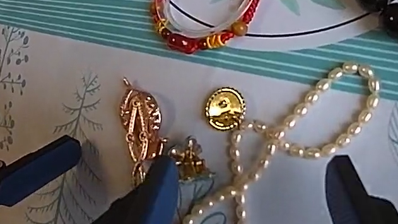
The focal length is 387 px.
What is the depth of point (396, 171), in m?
0.141
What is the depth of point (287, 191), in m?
0.154
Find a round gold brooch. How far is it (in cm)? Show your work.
Position in the image: (226, 108)
Edges: (221, 131), (227, 87)
Apparent size = √((227 − 221)² + (131 − 87)²) = 44 px
Physical size ≈ 2.0 cm
Depth = focal length × physical size ÷ apparent size = 387 × 2.0 ÷ 44 = 17.6 cm
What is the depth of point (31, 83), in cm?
23.0
